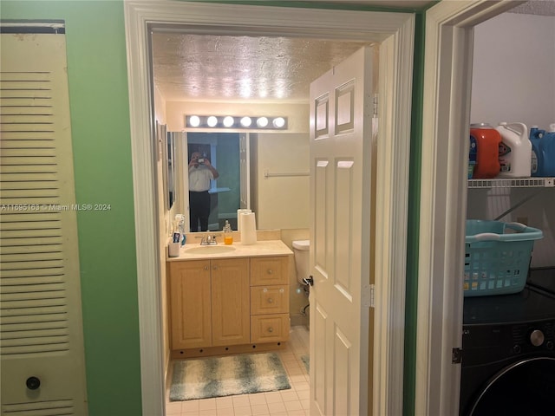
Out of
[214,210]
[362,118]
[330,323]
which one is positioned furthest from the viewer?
[214,210]

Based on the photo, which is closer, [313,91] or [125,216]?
[125,216]

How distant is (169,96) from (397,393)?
112 inches

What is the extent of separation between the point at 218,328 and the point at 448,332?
2.34 metres

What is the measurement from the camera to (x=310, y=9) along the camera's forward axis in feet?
4.65

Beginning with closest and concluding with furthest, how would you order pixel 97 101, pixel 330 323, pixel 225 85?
pixel 97 101, pixel 330 323, pixel 225 85

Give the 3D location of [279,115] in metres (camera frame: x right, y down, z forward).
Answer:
(0.02, -0.86, 3.96)

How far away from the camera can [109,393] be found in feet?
4.84

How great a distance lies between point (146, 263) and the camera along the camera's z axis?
142 centimetres

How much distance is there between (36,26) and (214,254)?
7.98 feet

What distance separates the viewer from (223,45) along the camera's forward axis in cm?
192

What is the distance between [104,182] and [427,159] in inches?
42.7

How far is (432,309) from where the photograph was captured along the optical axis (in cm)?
151

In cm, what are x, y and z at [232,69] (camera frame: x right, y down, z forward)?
(-26, -80, 245)

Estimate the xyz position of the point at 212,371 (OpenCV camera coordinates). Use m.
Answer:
(-0.51, 1.28, 3.33)

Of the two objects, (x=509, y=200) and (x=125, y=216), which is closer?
(x=125, y=216)

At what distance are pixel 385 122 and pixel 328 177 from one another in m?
0.53

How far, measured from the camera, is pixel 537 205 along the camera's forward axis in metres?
2.31

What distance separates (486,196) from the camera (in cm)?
225

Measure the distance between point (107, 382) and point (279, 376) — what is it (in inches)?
77.8

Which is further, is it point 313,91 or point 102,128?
point 313,91

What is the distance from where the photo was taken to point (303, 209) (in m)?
4.07

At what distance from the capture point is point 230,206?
12.9ft
